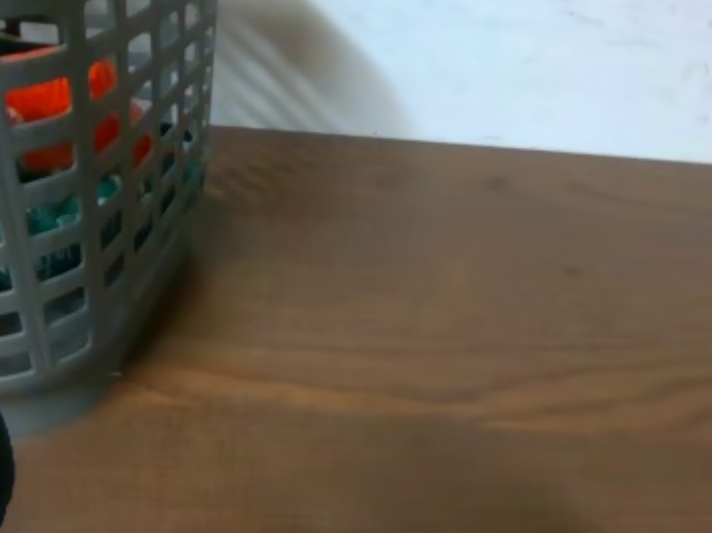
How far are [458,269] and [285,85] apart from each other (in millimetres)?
269

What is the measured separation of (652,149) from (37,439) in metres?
0.56

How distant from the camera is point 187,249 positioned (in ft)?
1.44

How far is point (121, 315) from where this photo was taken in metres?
0.32

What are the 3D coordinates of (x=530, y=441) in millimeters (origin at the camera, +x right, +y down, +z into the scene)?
(86, 86, 322)

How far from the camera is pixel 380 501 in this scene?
29.1 centimetres

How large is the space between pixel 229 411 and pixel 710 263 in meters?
0.36

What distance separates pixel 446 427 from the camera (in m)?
0.33

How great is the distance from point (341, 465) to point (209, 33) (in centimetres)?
23.8

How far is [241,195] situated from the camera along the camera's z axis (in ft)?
1.68

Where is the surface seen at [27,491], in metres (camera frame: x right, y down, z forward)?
(-0.140, 0.096, 0.287)

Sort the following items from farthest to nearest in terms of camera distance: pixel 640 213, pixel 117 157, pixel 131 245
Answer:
pixel 640 213
pixel 131 245
pixel 117 157

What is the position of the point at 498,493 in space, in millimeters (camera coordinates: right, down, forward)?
(64, 102, 297)

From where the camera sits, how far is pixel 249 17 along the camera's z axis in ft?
1.86

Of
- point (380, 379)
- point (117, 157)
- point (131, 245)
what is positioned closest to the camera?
point (117, 157)

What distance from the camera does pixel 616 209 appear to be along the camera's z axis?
1.730 feet

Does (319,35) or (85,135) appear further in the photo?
(319,35)

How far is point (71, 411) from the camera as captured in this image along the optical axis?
12.53 inches

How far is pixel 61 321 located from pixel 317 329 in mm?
151

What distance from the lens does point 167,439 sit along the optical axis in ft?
1.03

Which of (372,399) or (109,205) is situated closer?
(109,205)

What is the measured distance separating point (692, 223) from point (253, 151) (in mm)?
376
